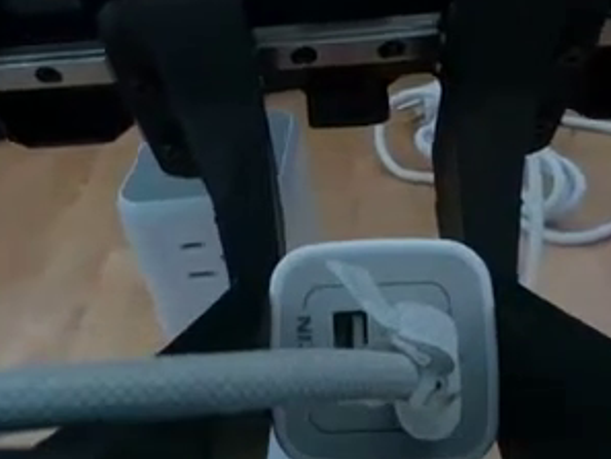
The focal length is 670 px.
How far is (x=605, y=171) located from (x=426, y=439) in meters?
0.385

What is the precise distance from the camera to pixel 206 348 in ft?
0.256

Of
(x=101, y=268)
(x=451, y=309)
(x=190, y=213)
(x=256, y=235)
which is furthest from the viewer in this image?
(x=101, y=268)

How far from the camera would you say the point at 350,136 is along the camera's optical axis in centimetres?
51.9

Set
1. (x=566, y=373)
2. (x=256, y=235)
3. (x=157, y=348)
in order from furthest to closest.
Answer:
(x=157, y=348), (x=256, y=235), (x=566, y=373)

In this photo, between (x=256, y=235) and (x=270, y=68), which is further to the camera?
(x=270, y=68)

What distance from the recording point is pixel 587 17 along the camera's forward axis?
0.446 ft

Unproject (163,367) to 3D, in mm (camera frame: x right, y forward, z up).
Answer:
(-13, 64, -13)

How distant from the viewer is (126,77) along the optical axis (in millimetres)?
143

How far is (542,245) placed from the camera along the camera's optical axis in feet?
1.255

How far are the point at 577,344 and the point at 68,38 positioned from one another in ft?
0.431

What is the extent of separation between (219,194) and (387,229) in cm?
30.0

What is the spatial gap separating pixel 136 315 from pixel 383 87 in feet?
0.880

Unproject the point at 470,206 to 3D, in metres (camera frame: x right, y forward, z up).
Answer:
(0.032, 0.129, 0.005)

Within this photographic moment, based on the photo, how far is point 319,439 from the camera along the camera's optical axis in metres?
0.094

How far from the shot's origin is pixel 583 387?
0.069 meters

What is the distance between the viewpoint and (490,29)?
0.439 ft

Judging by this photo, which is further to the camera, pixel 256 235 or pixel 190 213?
pixel 190 213

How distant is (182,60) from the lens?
134 mm

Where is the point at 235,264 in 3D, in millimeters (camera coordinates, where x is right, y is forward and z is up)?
(-13, 127, -6)

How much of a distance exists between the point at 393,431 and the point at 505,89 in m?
0.075

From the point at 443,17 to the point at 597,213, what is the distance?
11.60 inches
